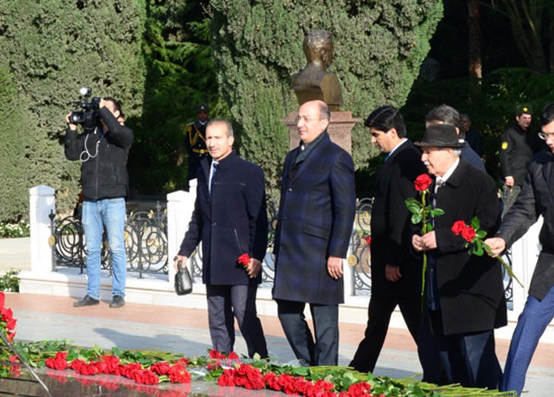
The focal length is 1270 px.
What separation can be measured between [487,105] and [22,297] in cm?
1768

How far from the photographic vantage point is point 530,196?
6687mm

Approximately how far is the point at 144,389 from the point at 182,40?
84.3ft

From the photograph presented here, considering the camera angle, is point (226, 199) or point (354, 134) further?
point (354, 134)

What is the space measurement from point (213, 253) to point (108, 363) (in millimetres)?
1262

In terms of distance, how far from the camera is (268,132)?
1962cm

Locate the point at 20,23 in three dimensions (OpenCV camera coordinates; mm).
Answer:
(-4400, -2995, 21613)

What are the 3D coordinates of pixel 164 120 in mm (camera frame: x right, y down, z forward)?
(-2534, -1750, 28455)

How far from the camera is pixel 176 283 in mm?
8561

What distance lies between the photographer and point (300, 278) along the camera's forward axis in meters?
7.26

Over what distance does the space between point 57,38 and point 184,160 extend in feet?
24.9

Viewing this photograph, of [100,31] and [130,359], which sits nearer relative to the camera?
[130,359]

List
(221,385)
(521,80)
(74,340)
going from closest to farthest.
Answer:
(221,385) < (74,340) < (521,80)

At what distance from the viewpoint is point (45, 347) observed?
7.36m

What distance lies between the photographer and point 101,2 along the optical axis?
21789 mm

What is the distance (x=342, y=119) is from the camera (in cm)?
1375

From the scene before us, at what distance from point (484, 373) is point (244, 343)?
381 cm

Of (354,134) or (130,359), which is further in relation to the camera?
(354,134)

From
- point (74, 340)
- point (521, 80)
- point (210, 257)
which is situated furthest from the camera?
point (521, 80)

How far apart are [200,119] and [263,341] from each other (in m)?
11.3

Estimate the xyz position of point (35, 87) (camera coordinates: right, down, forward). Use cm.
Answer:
(-416, -191, 2169)

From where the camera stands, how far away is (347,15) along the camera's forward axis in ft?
64.4

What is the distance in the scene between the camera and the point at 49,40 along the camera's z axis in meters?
21.5
